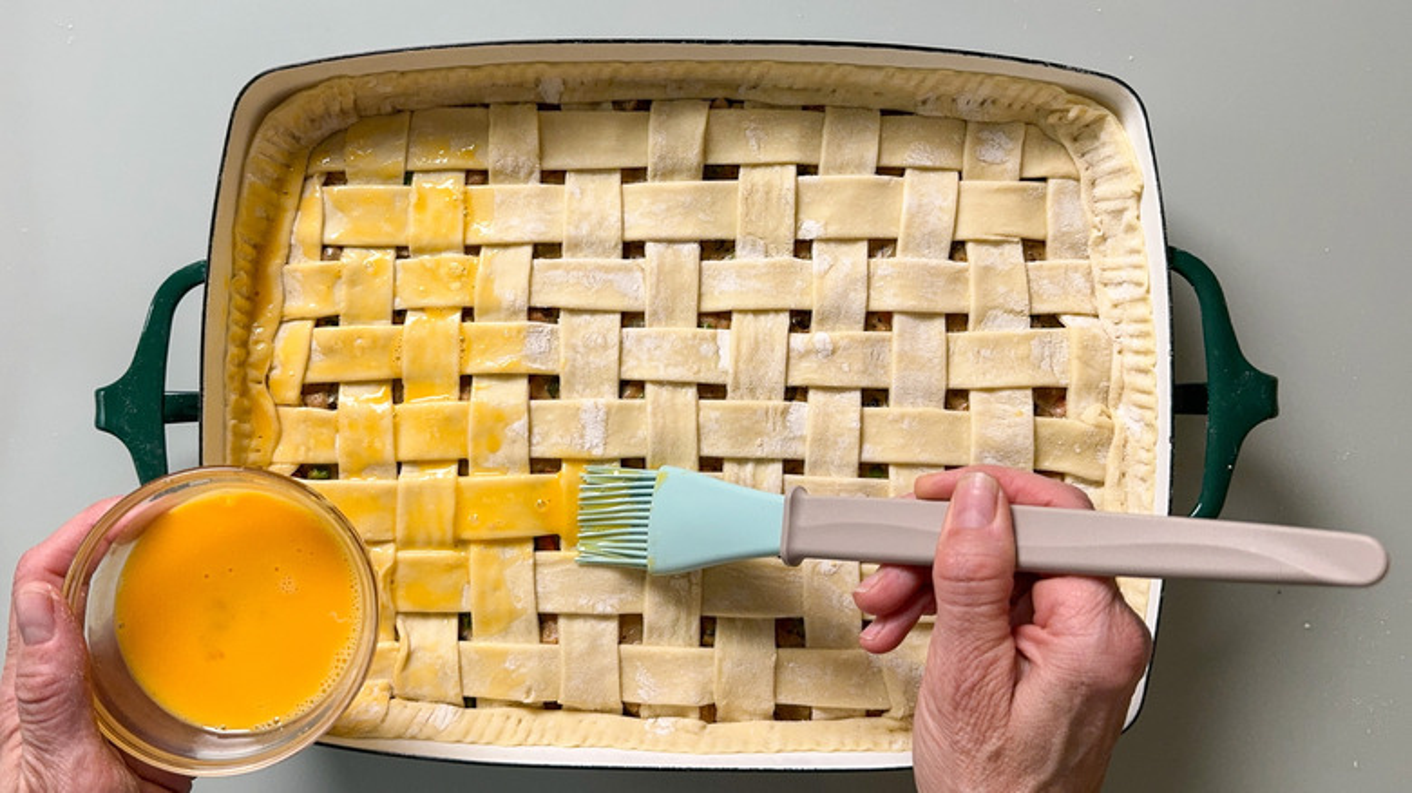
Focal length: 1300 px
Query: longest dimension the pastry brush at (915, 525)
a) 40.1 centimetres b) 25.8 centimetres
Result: b) 25.8 centimetres
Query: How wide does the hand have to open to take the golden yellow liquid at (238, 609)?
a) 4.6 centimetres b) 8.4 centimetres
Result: b) 8.4 centimetres
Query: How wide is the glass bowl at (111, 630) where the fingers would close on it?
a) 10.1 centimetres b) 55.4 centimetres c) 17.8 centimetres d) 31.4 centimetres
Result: a) 10.1 centimetres
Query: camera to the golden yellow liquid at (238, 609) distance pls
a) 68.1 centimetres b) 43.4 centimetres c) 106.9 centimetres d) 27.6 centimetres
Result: b) 43.4 centimetres
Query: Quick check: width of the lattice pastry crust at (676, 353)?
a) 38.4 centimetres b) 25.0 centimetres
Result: b) 25.0 centimetres
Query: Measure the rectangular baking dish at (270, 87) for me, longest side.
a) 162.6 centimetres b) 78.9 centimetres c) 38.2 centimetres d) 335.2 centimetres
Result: c) 38.2 centimetres
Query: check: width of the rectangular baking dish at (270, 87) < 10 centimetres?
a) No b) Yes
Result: a) No
